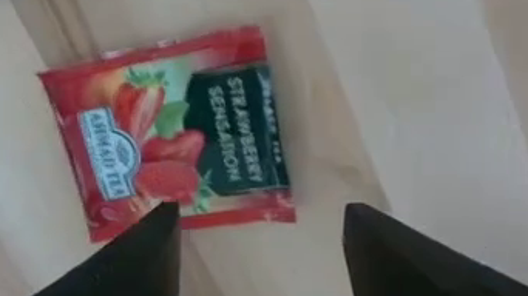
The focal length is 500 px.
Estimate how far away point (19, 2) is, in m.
0.165
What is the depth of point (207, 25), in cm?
15.8
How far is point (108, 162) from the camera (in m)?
0.174
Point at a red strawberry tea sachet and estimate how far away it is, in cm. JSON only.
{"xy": [167, 117], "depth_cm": 16.5}
